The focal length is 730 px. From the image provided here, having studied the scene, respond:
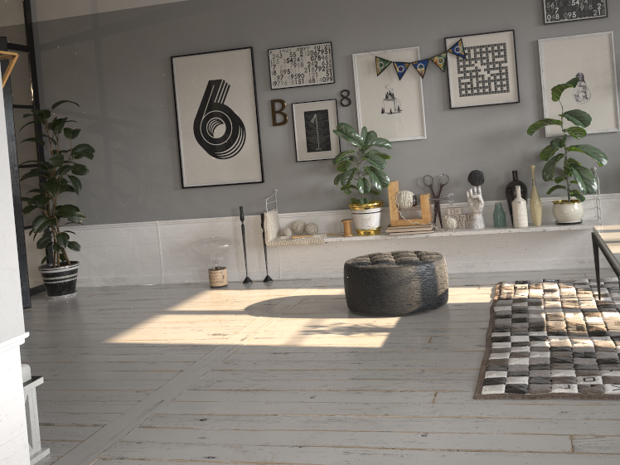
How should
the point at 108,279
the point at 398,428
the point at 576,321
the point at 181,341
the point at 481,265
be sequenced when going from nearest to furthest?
the point at 398,428, the point at 576,321, the point at 181,341, the point at 481,265, the point at 108,279

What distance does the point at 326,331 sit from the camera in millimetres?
4728

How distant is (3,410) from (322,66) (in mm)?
4396

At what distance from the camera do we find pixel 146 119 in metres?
6.93

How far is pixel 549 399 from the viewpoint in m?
3.24

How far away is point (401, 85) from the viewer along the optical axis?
243 inches

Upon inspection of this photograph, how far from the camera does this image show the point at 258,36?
6507mm

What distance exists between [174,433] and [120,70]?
455cm

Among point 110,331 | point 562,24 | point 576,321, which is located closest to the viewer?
point 576,321

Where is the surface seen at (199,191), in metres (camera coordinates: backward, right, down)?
(-6.87, -1.03, -0.38)

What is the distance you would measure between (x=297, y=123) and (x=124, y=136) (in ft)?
5.72

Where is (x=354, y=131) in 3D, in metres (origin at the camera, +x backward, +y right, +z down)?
(-5.99, 0.36, -0.83)

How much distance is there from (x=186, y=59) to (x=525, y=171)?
3207 millimetres

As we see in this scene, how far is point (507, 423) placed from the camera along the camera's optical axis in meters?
3.03

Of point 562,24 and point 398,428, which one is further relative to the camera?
point 562,24

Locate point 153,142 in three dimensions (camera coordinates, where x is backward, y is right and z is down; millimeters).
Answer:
(-6942, -1477, -848)

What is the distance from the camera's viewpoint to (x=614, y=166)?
229 inches

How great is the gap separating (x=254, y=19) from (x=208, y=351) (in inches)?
129

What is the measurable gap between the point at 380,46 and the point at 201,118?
1787 mm

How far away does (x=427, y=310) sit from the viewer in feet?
16.2

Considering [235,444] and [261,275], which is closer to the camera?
[235,444]

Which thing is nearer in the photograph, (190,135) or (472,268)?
(472,268)

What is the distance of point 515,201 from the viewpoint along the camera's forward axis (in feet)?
19.0
